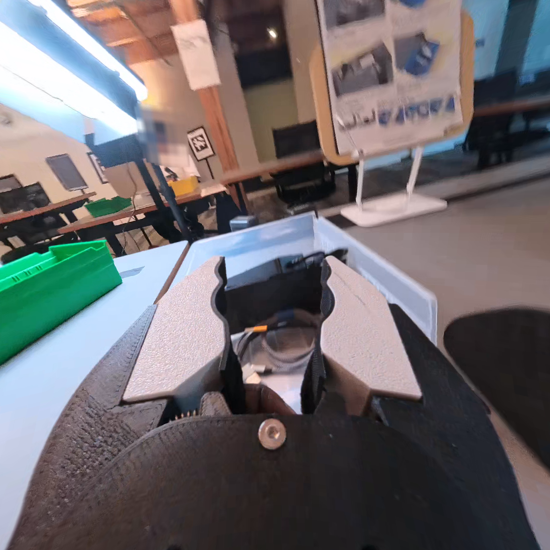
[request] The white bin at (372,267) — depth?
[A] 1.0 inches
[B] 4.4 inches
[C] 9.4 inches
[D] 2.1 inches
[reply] C
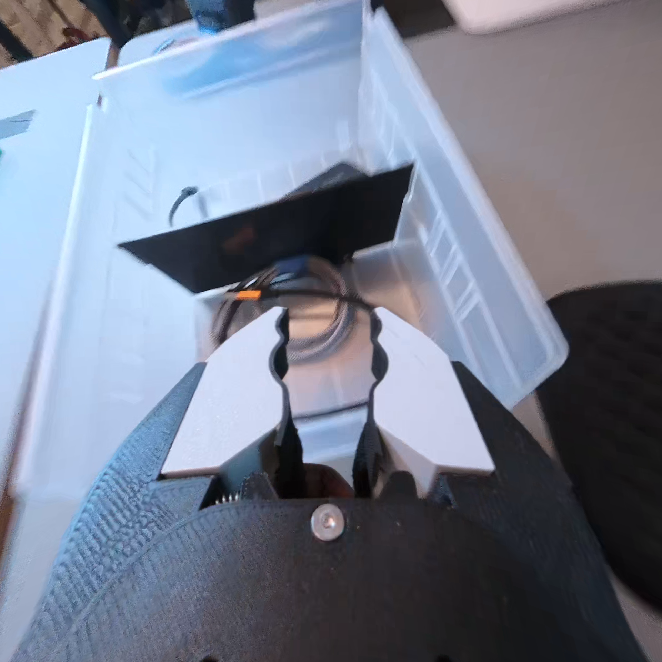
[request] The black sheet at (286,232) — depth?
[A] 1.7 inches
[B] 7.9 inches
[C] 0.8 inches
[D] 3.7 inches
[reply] B
